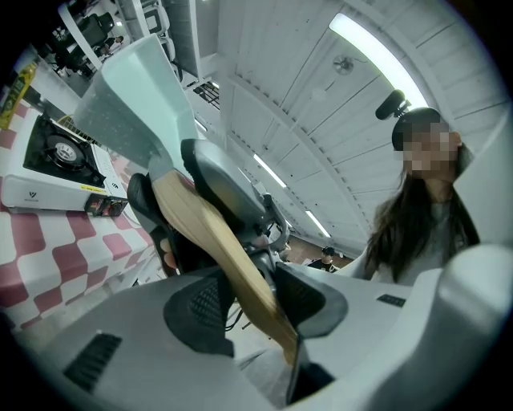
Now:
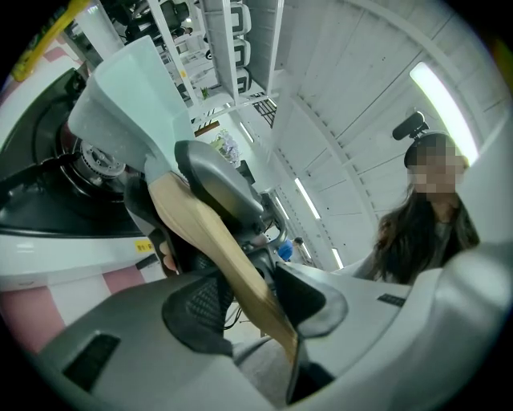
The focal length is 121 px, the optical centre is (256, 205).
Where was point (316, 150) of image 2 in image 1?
[265, 123]
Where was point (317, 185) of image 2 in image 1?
[276, 156]
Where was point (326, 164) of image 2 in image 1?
[278, 133]
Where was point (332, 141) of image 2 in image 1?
[276, 110]
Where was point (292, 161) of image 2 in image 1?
[248, 140]
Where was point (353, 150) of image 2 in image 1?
[297, 113]
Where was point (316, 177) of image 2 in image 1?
[272, 148]
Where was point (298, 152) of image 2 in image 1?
[250, 130]
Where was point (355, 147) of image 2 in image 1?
[298, 109]
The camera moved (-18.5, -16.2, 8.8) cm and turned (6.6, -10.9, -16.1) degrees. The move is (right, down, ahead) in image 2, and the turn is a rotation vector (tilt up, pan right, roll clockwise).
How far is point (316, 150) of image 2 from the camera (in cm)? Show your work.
Same point in image 1: (265, 123)
Lens distortion: too large to triangulate
Estimated depth ≈ 236.9 cm
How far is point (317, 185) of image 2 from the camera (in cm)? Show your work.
Same point in image 1: (276, 156)
Lens distortion: small
Corrected for the turn = (276, 156) rotated by (-6.6, 10.9, 16.1) degrees = (311, 180)
Disparity in x = 311 − 317 = -6 px, too small to triangulate
Estimated depth ≈ 300.5 cm
